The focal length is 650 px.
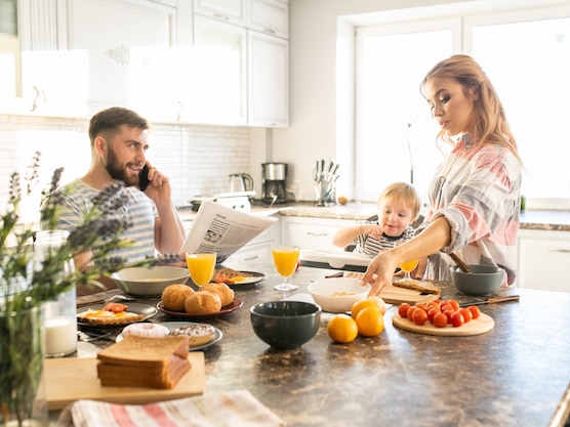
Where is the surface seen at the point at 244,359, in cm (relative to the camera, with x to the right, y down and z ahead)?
(-8, 31, 135)

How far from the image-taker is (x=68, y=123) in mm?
3899

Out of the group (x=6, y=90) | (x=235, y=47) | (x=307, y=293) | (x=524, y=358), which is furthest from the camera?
(x=235, y=47)

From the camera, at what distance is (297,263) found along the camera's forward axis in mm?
2301

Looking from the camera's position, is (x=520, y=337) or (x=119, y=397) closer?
(x=119, y=397)

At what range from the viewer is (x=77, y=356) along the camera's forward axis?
4.53 ft

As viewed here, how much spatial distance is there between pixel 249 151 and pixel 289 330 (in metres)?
4.25

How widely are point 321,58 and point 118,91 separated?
194cm

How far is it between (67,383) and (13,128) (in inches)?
111

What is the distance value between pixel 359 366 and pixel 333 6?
4192mm

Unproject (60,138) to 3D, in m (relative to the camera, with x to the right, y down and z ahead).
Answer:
(-1.34, -0.45, 3.87)

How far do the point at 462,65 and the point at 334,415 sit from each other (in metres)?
1.61

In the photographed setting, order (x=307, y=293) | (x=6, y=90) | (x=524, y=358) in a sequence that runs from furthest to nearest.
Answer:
(x=6, y=90)
(x=307, y=293)
(x=524, y=358)

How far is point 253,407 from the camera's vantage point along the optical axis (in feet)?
3.44

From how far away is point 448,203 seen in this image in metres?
2.35

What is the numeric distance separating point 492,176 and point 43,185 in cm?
269

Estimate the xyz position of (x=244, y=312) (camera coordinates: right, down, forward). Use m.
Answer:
(-0.11, 0.27, 1.75)

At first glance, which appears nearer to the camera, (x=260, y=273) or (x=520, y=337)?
(x=520, y=337)

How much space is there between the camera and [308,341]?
1428 mm

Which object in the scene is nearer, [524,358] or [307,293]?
[524,358]

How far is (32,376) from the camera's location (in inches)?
36.1

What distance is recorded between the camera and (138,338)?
1251mm

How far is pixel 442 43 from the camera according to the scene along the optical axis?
192 inches
